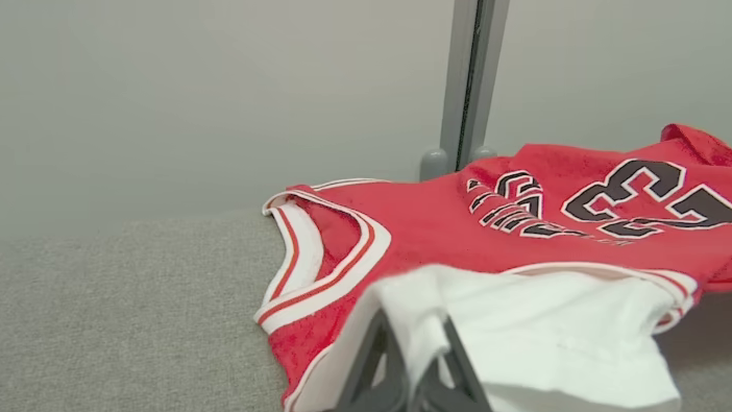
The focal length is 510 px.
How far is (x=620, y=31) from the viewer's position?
670 mm

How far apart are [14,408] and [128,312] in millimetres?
66

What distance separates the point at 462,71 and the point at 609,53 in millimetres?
205

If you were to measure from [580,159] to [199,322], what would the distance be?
28.5 centimetres

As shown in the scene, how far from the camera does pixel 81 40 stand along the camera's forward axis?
56.5 centimetres

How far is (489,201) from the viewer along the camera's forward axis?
0.35 meters

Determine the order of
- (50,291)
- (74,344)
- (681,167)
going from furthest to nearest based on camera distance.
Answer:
(681,167) > (50,291) > (74,344)

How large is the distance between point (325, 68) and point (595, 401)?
0.56 metres

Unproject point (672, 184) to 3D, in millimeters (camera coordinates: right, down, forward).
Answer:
(203, -16, 325)

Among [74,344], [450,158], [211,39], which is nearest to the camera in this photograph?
[74,344]

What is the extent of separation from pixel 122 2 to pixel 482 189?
41.2 centimetres

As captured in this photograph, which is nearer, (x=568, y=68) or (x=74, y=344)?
(x=74, y=344)

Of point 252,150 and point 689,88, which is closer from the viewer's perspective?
point 252,150

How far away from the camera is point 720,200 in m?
0.30

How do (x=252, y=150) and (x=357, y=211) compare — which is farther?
(x=252, y=150)

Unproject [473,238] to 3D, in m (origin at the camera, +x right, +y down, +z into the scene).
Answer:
(0.065, 0.019, 0.302)

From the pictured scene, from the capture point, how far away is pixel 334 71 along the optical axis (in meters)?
0.63

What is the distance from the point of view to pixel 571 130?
73.5 centimetres

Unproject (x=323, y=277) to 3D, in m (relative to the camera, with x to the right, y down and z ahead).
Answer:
(-0.022, 0.039, 0.280)

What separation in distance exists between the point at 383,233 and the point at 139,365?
148 millimetres

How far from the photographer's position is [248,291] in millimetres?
281

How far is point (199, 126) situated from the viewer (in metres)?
0.64

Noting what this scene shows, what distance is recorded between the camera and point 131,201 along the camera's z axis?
2.189 feet
